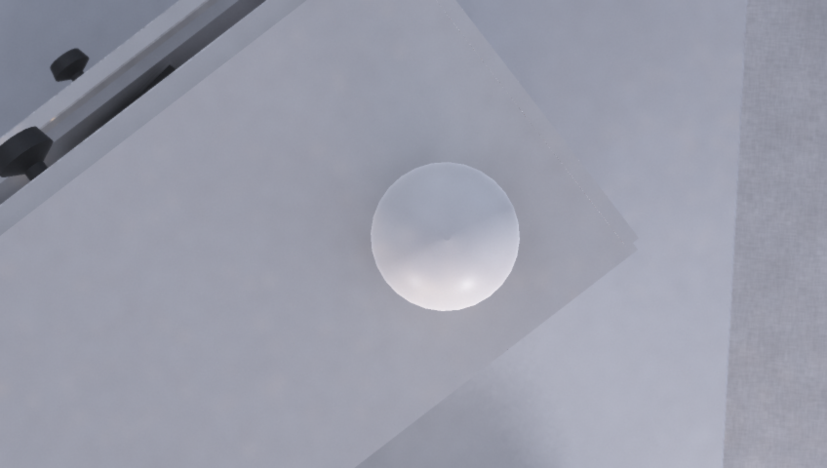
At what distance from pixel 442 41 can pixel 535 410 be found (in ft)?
1.556

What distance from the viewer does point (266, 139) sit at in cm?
51.8

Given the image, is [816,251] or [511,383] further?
[816,251]

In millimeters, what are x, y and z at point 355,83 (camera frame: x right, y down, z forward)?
(-23, -61, 518)

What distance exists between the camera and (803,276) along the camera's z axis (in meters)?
1.693

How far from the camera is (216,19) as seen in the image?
861mm

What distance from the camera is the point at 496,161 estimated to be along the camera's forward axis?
0.518 m

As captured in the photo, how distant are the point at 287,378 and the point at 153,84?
40.6 cm

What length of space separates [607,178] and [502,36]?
129 millimetres

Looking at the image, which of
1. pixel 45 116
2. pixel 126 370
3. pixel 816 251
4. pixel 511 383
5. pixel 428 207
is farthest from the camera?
pixel 816 251

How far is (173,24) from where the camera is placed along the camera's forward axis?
83.7 cm

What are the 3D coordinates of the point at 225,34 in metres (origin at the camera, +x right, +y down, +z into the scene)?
(-0.077, -0.082, 0.526)

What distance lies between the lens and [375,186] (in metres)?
0.518

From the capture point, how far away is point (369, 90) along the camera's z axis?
51.8 centimetres

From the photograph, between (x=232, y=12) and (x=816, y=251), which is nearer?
(x=232, y=12)

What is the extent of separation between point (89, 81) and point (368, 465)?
339 millimetres

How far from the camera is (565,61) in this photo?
93.8 cm

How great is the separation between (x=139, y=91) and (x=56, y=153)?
0.236 feet

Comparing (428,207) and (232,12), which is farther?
(232,12)

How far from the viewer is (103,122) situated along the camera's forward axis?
0.899 m

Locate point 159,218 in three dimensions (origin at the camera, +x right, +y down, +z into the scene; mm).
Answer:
(-103, -6, 518)

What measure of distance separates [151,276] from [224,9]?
0.377 meters

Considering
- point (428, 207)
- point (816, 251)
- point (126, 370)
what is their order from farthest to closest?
point (816, 251)
point (126, 370)
point (428, 207)
